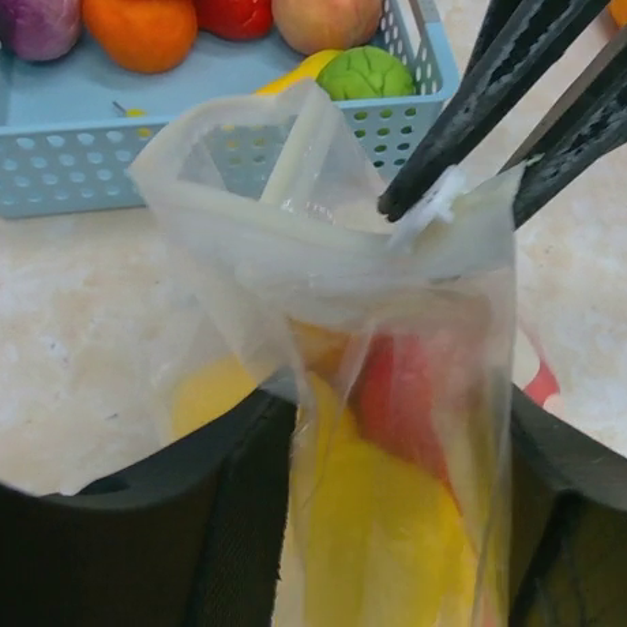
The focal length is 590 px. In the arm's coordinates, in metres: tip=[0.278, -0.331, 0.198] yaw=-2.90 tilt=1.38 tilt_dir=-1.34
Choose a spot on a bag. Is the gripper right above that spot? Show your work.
Bag: at (357, 319)
Going straight down, the gripper lands at: (385, 376)
Offset right in the image ~ -0.008 m
Offset up in the image ~ -0.008 m (measured in the arm's xy plane; from this camera angle, the point appears above the landing spot)
Image right, in the arm's axes = (cos(yaw), sin(yaw)) = (cos(-2.90), sin(-2.90)) = (-0.971, -0.239)
Image up, in the arm's axes = (-sin(yaw), cos(yaw)) = (0.239, -0.971)
Move = offset right * image right + offset up * image up = -0.008 * (-0.971, -0.239) + (-0.008) * (0.239, -0.971) = (0.006, 0.010) m
Goal = tip + move = (0.278, -0.331) + (0.006, 0.010) = (0.284, -0.321) m
Distance to move = sqrt(0.006**2 + 0.010**2) = 0.012 m
Lined up (within 0.02 m)? 0.012 < 0.02, so yes
